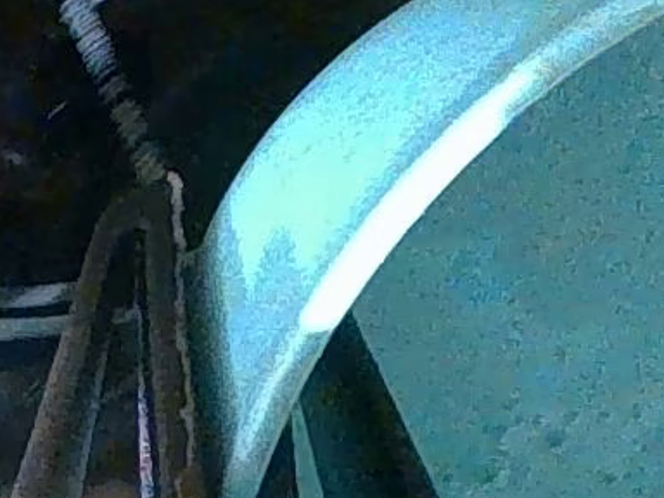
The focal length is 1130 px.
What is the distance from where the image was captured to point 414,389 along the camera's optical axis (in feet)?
0.543

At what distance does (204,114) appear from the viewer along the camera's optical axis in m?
0.227

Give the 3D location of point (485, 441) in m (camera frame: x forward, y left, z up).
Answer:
(0.171, -0.021, -0.028)

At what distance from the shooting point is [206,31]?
22.4 cm

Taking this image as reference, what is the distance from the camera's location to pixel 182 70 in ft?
0.734

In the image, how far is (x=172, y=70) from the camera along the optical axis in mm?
223

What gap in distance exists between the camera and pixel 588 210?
16.3 cm

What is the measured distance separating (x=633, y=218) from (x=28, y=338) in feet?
0.382

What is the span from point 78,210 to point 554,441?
10.1 cm

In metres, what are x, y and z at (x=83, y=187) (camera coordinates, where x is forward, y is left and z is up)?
(0.221, 0.049, 0.012)

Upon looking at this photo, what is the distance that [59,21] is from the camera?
21.5 centimetres

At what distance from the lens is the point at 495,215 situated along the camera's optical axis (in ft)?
0.526

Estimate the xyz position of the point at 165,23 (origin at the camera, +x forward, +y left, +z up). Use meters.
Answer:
(0.221, 0.033, 0.044)

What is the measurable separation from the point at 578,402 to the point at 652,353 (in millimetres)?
12

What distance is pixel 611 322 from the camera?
171 mm
